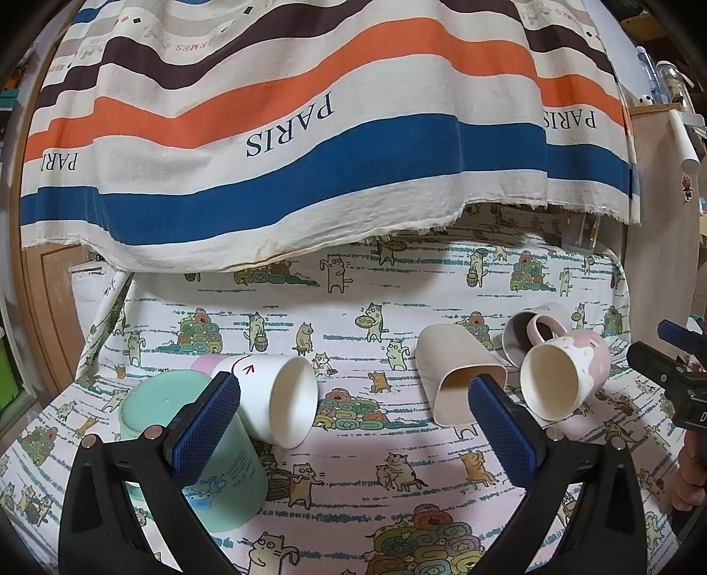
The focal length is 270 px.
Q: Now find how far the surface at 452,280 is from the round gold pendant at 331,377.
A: not in frame
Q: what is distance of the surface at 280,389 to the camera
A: roughly 24.0 centimeters
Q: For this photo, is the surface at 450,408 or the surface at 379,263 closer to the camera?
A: the surface at 450,408
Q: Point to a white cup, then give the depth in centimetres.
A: 283,398, 24.0 centimeters
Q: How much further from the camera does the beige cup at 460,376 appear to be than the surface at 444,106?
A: roughly 6.0 centimeters
